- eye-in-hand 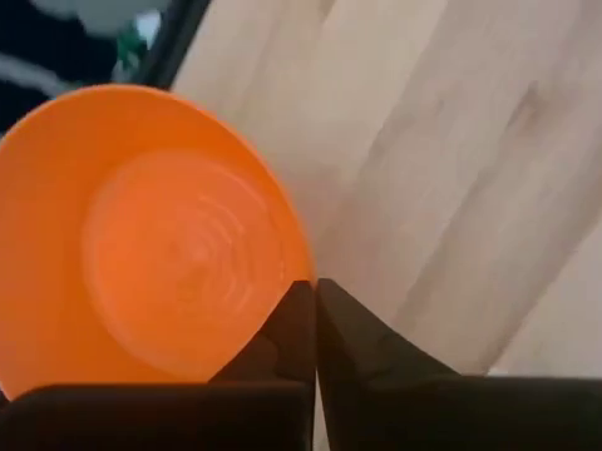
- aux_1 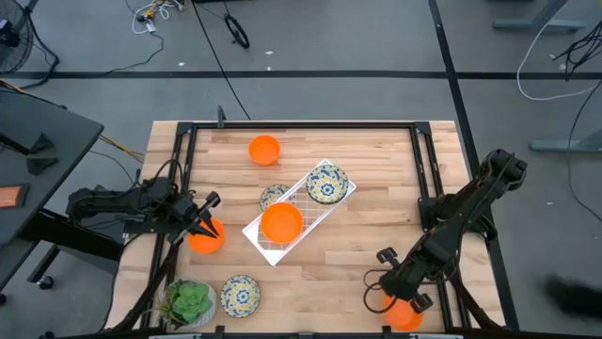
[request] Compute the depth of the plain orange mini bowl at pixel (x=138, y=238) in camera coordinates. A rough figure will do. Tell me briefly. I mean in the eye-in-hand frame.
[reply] Its depth is about 6 inches.
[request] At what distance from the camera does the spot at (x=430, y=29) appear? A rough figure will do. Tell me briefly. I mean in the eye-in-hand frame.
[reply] Roughly 7 inches.
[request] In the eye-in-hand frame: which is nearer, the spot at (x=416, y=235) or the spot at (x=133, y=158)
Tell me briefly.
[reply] That would be the spot at (x=133, y=158).
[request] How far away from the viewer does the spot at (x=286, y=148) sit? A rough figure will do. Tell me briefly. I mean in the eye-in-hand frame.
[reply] About 8 inches.
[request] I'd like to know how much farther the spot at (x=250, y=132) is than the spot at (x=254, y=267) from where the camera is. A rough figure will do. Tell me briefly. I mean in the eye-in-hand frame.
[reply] Something like 2 inches.
